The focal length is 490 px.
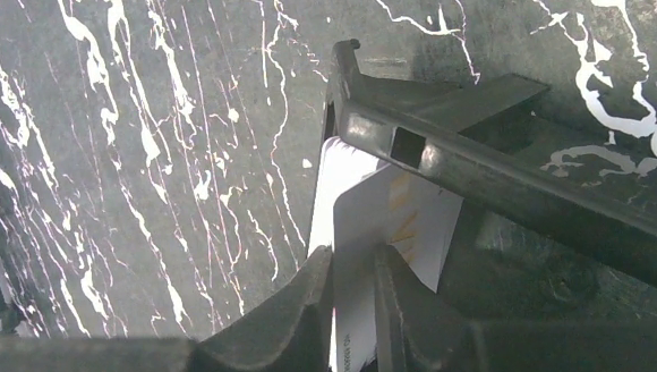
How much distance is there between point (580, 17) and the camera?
0.139m

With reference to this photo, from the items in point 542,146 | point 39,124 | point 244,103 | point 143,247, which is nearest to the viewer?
point 542,146

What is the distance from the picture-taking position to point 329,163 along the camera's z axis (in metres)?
0.141

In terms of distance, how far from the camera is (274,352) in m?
0.069

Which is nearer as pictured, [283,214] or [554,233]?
[554,233]

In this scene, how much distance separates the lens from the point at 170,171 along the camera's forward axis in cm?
29.3

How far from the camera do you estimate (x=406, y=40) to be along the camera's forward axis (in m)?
0.176

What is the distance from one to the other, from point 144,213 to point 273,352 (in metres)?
0.279

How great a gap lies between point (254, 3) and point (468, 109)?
4.89 inches

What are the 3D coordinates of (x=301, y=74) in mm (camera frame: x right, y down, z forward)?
(-11, -47, 210)

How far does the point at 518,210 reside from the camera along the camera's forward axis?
0.099 metres

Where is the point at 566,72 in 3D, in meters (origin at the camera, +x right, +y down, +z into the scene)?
(0.073, -0.035, 0.145)

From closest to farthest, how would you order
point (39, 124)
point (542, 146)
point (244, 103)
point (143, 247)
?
1. point (542, 146)
2. point (244, 103)
3. point (143, 247)
4. point (39, 124)

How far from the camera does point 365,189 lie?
13.5 cm

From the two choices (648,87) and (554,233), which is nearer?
(554,233)

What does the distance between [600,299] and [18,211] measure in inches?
18.99

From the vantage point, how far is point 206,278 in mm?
304

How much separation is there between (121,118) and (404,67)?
7.87 inches

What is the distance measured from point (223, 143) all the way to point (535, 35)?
0.527 feet

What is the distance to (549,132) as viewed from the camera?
141 mm

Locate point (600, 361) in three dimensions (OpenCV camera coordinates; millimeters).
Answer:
(18, 12, 31)

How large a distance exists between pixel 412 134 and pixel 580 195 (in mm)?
37

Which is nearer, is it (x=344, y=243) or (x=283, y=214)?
(x=344, y=243)
